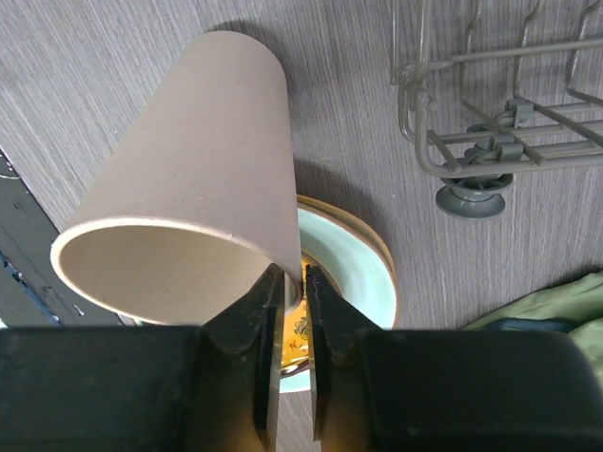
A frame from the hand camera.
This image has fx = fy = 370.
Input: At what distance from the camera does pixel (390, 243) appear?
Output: 11.0 inches.
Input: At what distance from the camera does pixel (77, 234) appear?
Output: 4.1 inches.
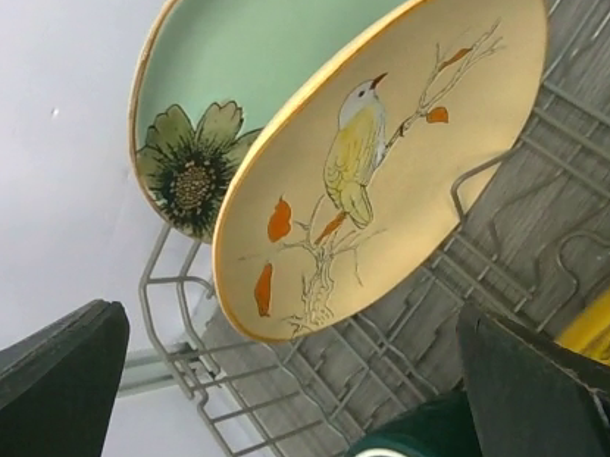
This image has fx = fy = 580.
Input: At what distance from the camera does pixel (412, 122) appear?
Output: 10.9 inches.
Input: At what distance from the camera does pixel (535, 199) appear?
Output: 12.9 inches.
